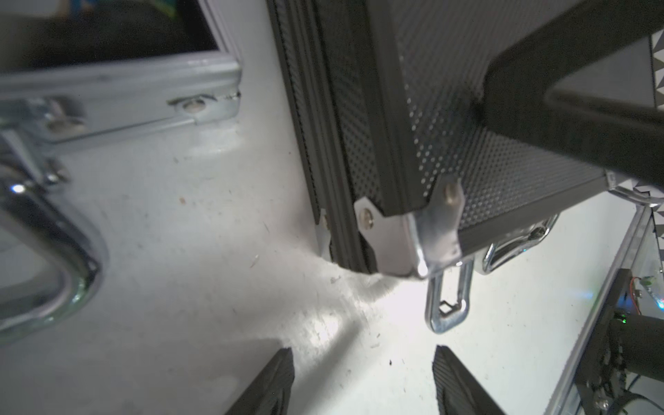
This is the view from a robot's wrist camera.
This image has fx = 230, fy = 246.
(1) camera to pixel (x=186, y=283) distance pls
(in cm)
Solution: 8cm from the camera.
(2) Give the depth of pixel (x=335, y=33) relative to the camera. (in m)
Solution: I'd say 0.07m.
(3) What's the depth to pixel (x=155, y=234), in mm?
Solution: Close to 75mm.
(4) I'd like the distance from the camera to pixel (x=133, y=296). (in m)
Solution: I'd estimate 0.07m.
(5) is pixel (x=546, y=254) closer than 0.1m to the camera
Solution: nope
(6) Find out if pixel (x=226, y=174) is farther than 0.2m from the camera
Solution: nope
